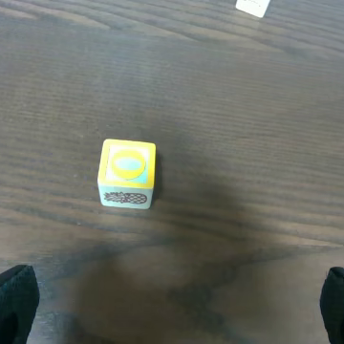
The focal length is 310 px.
Distance from the claw tips to the yellow cube at column 128, row 172 is estimated at 86 mm.
